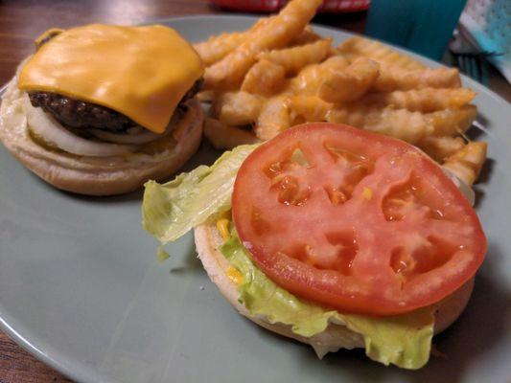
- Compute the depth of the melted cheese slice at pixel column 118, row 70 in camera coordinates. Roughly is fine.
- 0.36 m
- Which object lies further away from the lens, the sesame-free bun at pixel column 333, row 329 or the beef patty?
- The beef patty
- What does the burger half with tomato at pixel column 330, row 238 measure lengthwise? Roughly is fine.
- 0.14 m
